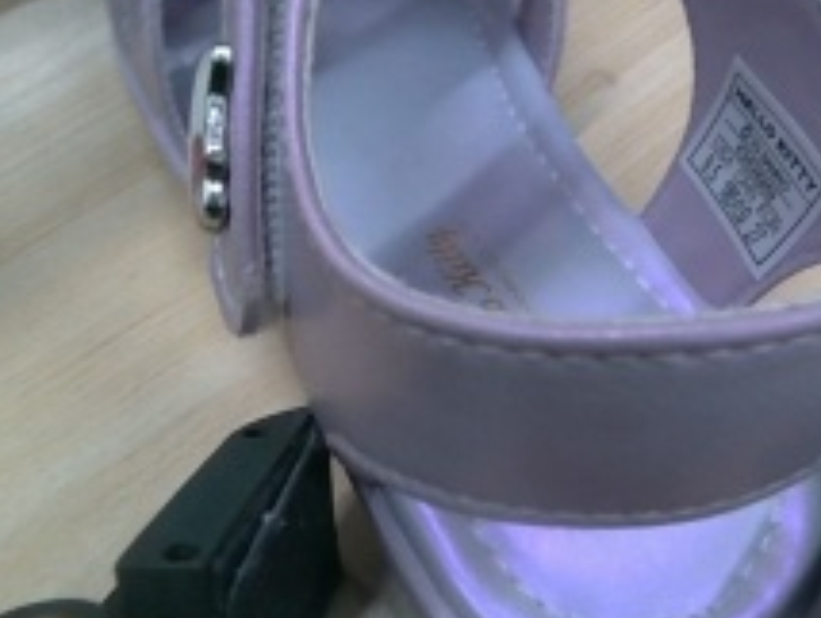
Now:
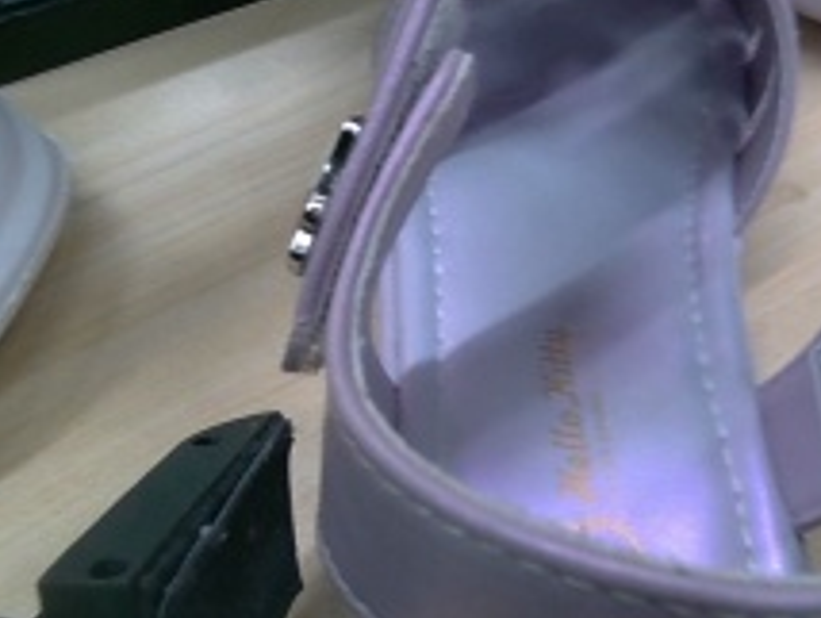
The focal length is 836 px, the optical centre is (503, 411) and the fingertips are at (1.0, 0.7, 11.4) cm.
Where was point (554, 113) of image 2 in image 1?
[328, 25]
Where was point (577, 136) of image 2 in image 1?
[361, 46]
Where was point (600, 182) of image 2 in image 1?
[404, 83]
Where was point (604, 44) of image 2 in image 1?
out of view
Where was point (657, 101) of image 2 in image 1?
out of view
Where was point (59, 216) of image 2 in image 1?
out of view
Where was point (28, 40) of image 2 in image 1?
out of view
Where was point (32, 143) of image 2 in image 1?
out of view
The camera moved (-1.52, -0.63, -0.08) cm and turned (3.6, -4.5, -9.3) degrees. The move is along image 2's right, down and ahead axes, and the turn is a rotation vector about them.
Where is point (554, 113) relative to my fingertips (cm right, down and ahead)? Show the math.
In image 1: (328, 25)
Lens distortion: small
Without the rotation = (328, 25) rotated by (-3.6, 4.5, 9.3) degrees = (457, 73)
Disparity in x = 457 − 554 = -97 px
Pixels from centre = 457 − 503 = -46 px
Depth = (focal length × move right − pixels from centre × move ahead) ÷ disparity = (836 × (-1.52) − (-46) × (-0.08)) ÷ (-97) = (-1270.72 − 3.68) ÷ (-97) = -1274.4 ÷ (-97) = 13.1 cm
Right of the camera = (x − centre x) × depth ÷ focal length = (554 − 503) × 13.1 ÷ 836 = 0.8 cm
Down from the camera = (y − centre y) × depth ÷ focal length = (113 − 411) × 13.1 ÷ 836 = -4.7 cm
Offset = (right, down, depth) − fingertips = (0.8, -4.7, 13.1) − (1.0, 0.7, 11.4) = (-0.2, -5.4, 1.7) cm
Between the fingers? no
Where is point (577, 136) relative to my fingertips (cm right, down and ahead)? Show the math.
In image 1: (361, 46)
Lens distortion: small
Without the rotation = (361, 46) rotated by (-3.6, 4.5, 9.3) degrees = (485, 97)
Disparity in x = 485 − 577 = -92 px
Pixels from centre = 485 − 503 = -18 px
Depth = (focal length × move right − pixels from centre × move ahead) ÷ disparity = (836 × (-1.52) − (-18) × (-0.08)) ÷ (-92) = (-1270.72 − 1.44) ÷ (-92) = -1272.16 ÷ (-92) = 13.8 cm
Right of the camera = (x − centre x) × depth ÷ focal length = (577 − 503) × 13.8 ÷ 836 = 1.2 cm
Down from the camera = (y − centre y) × depth ÷ focal length = (136 − 411) × 13.8 ÷ 836 = -4.5 cm
Offset = (right, down, depth) − fingertips = (1.2, -4.5, 13.8) − (1.0, 0.7, 11.4) = (0.2, -5.2, 2.4) cm
Between the fingers? no
